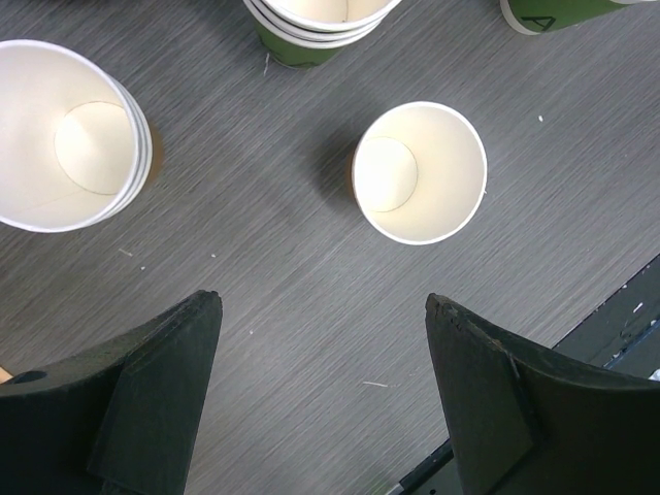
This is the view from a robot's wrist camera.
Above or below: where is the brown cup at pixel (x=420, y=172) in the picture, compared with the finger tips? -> In the picture, the brown cup at pixel (x=420, y=172) is above the finger tips.
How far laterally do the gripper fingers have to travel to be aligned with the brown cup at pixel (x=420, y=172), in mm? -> About 79 millimetres right, I think.
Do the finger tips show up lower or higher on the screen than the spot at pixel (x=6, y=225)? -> The finger tips are lower in the photo.
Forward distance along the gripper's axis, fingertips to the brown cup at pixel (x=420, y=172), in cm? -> 18.1 centimetres in the pointing direction.
